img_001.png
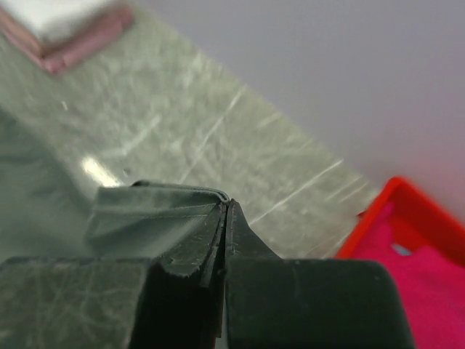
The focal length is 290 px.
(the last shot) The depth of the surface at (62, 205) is 448 millimeters.
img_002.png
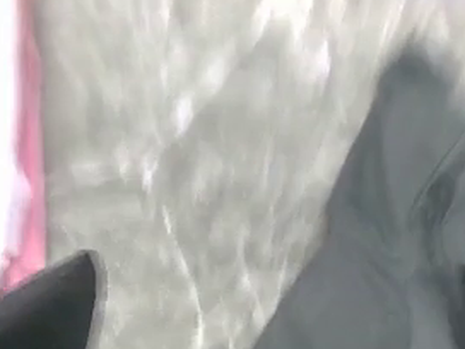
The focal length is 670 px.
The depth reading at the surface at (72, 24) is 417 millimeters.
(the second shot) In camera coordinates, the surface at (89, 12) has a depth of 422 millimeters.
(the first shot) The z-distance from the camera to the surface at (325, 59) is 432 millimeters.
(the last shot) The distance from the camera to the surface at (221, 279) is 391 millimeters.
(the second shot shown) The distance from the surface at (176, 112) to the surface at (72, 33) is 77 millimeters.
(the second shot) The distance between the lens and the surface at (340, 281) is 408 millimeters.
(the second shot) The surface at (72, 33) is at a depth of 416 millimeters.
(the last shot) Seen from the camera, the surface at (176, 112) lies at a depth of 417 millimeters.
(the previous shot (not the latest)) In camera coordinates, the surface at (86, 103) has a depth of 525 millimeters.
